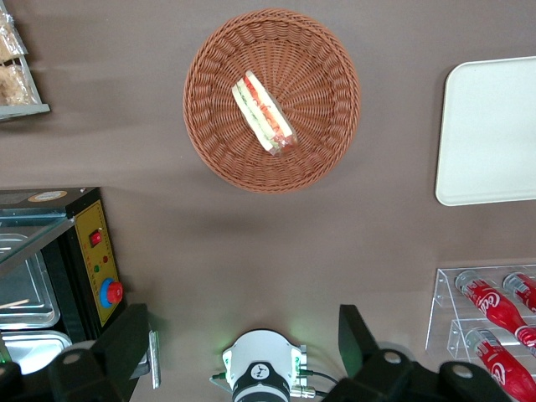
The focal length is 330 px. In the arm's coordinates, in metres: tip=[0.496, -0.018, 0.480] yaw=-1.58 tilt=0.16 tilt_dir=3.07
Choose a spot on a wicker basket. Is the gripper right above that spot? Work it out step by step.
Wicker basket: pixel (273, 100)
Spot straight below the gripper: (264, 154)
Error right in the image ≈ 0.017 m
Error up in the image ≈ 0.095 m
Image right, in the arm's axes = (cos(yaw), sin(yaw)) = (cos(-1.58), sin(-1.58)) = (-0.009, -1.000)
Image up, in the arm's axes = (-sin(yaw), cos(yaw)) = (1.000, -0.009)
Move = error right × image right + error up × image up = 0.017 × (-0.009, -1.000) + 0.095 × (1.000, -0.009) = (0.095, -0.018) m
New position = tip + move = (0.496, -0.018) + (0.095, -0.018) = (0.591, -0.036) m
Distance to move = √(0.095² + (-0.018)²) = 0.097 m
Lined up (within 0.02 m)? 0.097 ≥ 0.02, so no
